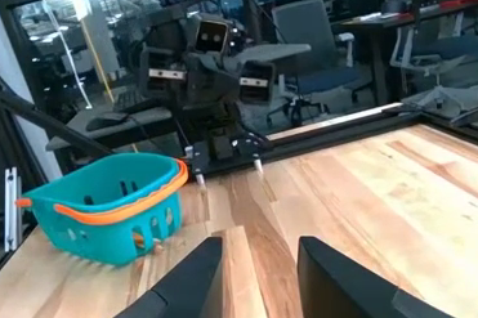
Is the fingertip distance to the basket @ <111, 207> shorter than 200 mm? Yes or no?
No.

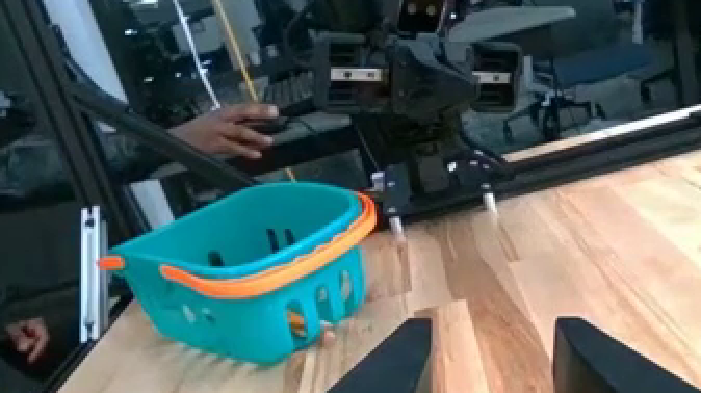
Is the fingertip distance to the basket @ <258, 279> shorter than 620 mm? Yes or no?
Yes.

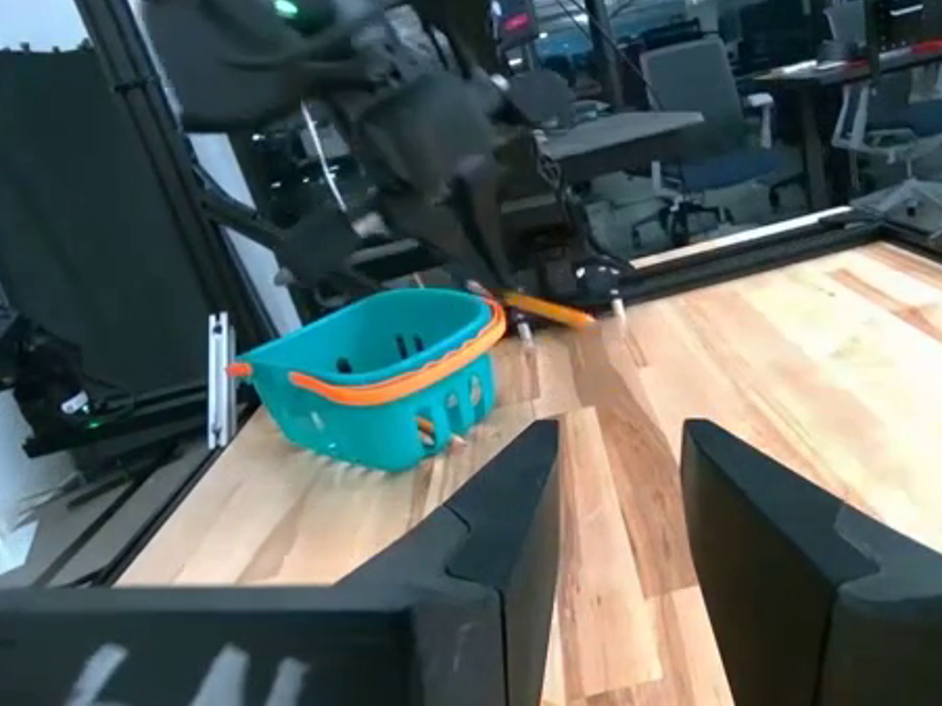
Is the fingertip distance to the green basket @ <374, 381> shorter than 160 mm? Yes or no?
No.

